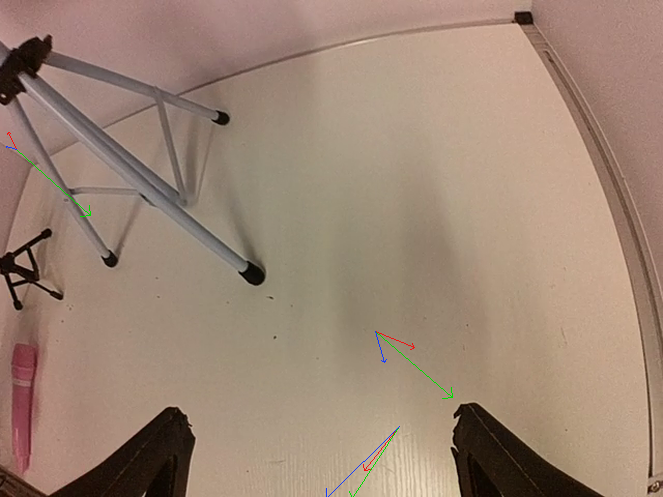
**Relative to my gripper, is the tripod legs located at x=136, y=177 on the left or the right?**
Left.

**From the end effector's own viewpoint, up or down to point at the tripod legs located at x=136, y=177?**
Up.

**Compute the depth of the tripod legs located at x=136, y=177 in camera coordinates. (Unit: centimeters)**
Roughly 27.6 cm.

